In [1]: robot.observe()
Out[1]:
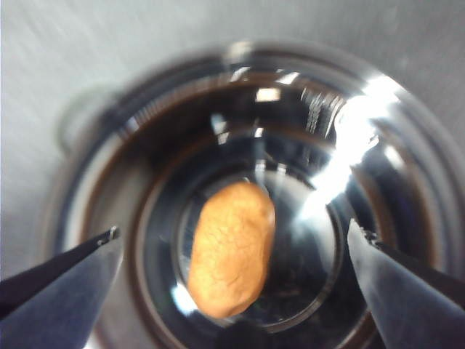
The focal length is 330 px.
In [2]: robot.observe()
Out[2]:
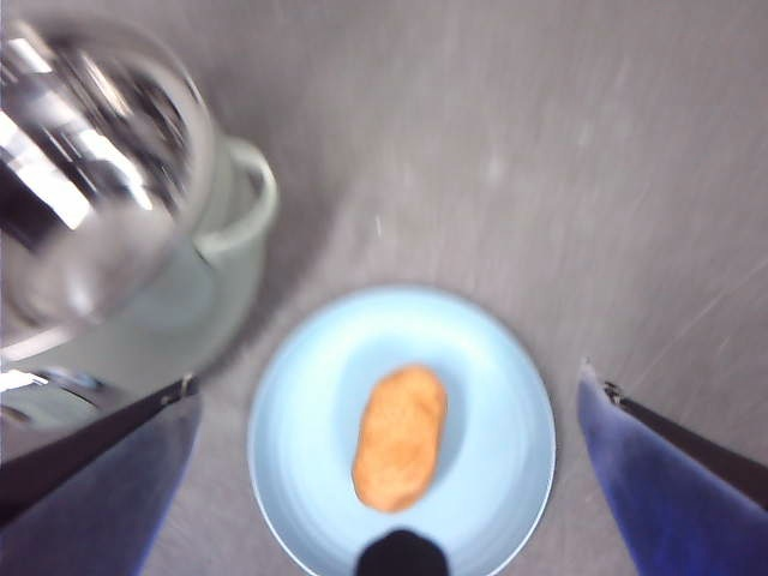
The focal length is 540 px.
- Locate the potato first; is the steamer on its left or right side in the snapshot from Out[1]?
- Right
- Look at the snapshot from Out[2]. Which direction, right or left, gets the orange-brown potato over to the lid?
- Left
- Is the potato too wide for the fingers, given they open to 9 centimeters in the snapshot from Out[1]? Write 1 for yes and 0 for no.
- 0
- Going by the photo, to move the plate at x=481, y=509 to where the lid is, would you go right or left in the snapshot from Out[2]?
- Left
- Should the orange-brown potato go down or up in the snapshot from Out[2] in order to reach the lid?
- Up
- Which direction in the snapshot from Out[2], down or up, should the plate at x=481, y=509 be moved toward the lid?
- Up
